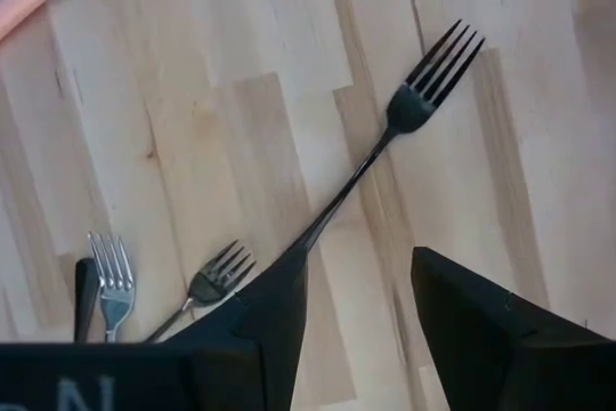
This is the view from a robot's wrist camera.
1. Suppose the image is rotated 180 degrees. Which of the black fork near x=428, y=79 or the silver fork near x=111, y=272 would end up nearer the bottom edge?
the black fork
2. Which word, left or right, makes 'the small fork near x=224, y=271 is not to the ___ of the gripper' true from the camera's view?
right
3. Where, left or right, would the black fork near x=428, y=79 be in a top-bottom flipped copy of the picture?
right
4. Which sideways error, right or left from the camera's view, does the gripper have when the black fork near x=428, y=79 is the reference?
left
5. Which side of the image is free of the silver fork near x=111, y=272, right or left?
right
